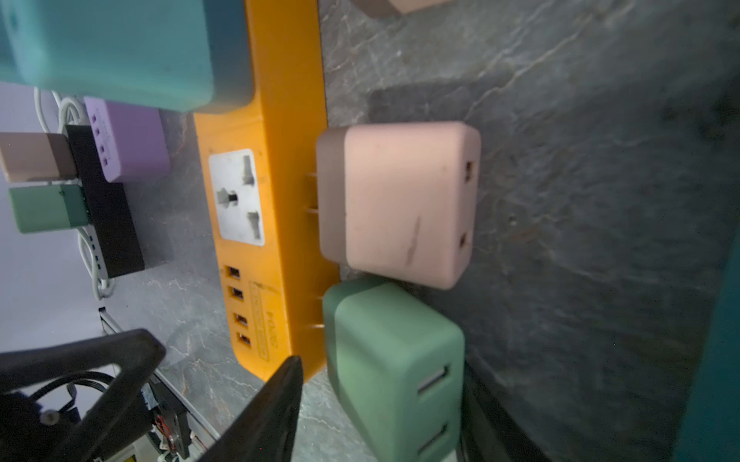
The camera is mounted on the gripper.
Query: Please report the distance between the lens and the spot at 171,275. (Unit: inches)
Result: 10.1
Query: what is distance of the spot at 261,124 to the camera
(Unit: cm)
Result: 8.7
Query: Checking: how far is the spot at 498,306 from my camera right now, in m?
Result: 0.084
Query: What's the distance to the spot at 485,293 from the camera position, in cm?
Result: 8.5
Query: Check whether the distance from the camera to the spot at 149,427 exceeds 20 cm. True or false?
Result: true
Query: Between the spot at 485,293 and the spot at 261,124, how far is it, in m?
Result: 0.091
